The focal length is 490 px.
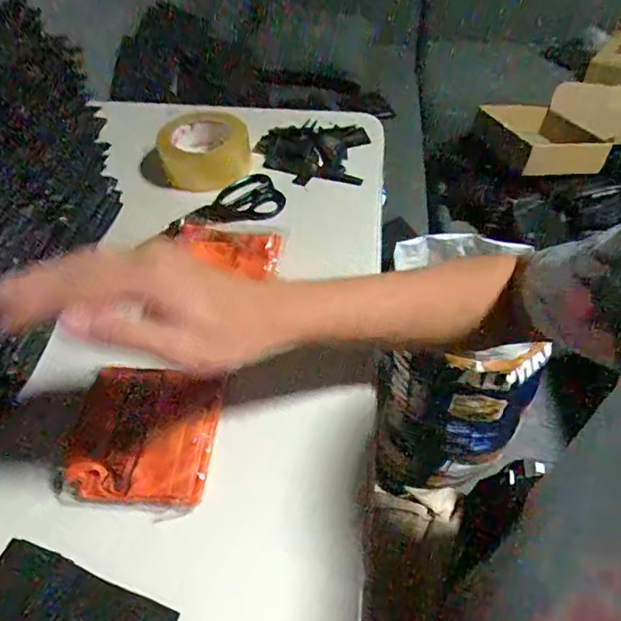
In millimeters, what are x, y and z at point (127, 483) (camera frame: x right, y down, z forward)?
(-145, 137, 392)

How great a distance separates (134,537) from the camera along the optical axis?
1.239 feet

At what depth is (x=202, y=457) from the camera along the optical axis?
0.40 meters

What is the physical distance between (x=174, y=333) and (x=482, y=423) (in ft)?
2.45

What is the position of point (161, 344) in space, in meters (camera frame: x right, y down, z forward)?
(-0.085, 0.019, 0.280)

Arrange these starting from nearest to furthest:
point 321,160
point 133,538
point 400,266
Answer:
point 133,538, point 321,160, point 400,266

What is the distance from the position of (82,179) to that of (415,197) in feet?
2.12

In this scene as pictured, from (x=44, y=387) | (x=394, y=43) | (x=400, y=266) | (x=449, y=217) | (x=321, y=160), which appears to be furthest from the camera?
(x=449, y=217)

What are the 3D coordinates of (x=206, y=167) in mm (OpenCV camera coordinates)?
(-139, -190, 659)

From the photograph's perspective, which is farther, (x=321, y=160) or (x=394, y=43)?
(x=321, y=160)

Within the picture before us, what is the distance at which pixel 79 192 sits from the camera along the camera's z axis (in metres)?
0.54

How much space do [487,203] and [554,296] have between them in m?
0.91

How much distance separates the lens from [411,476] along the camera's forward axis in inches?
40.59

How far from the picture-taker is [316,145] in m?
0.68

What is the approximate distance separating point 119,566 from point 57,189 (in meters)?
0.36

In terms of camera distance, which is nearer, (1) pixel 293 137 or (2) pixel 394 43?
(2) pixel 394 43

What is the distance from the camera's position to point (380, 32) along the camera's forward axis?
599 millimetres

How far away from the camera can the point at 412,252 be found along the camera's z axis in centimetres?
93.7

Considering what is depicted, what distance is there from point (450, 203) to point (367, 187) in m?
0.61

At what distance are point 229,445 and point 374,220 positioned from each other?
362mm

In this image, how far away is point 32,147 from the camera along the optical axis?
470 mm

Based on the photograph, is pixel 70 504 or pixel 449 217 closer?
pixel 70 504

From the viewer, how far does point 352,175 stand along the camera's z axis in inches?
26.27
